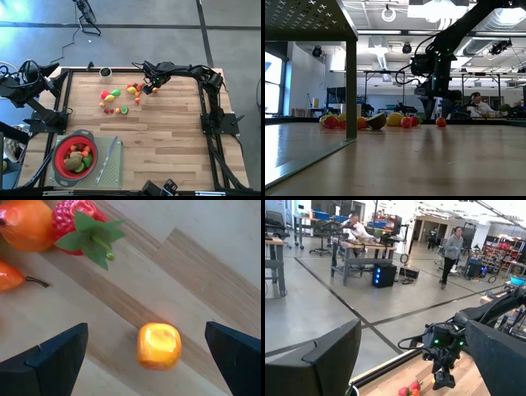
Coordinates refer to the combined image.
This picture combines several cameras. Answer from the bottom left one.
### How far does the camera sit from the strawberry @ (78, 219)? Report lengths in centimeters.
Close to 8.3 cm.

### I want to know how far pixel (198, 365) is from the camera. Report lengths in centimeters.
Estimated at 13.2 cm.

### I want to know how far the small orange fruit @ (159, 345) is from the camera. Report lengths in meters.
Its depth is about 0.105 m.

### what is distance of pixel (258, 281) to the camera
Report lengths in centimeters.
I'd say 11.7 cm.

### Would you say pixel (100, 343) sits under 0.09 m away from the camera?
No

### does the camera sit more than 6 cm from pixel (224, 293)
Yes

